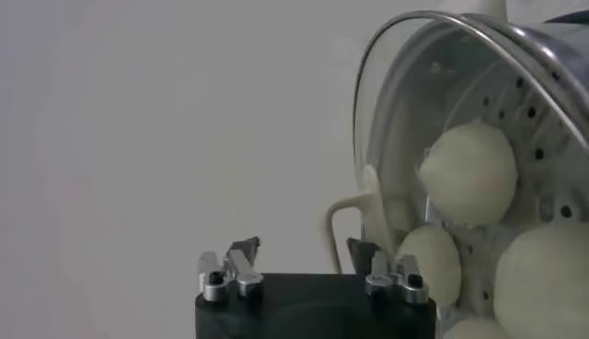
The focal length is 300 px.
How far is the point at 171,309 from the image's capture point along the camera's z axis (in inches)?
20.01

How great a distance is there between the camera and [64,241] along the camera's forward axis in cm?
50.4

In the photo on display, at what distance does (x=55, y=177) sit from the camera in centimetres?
51.3

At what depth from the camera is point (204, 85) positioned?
0.53m

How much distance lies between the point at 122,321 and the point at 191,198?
235 mm

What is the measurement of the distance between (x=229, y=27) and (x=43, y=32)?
1.088ft

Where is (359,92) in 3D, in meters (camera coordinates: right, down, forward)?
(0.111, -0.137, 0.531)

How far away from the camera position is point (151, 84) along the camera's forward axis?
53.2 cm

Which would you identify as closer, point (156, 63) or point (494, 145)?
point (494, 145)

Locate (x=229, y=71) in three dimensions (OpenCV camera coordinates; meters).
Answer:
(-0.117, -0.175, 0.534)

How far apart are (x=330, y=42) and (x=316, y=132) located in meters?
0.17

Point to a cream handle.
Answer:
[355, 216]

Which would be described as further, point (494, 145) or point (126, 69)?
point (126, 69)

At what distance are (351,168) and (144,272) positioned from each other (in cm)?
39.5

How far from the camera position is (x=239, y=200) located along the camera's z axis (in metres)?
0.52

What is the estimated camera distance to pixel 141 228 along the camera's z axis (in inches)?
20.32

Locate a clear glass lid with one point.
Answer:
(368, 101)

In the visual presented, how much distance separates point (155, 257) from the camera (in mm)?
517
